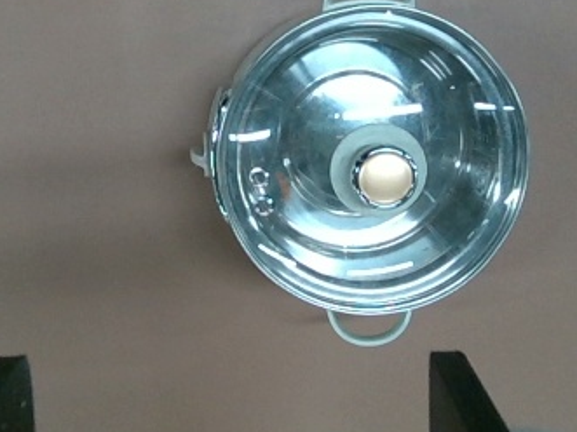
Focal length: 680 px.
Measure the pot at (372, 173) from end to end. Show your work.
Real size ≈ 24.6 cm
Endpoints: (259, 45), (481, 267)
Apparent size = √((481 - 259)² + (267 - 45)²) = 314 px
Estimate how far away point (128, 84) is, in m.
0.638
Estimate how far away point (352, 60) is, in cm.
60.1
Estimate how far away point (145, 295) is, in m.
0.660
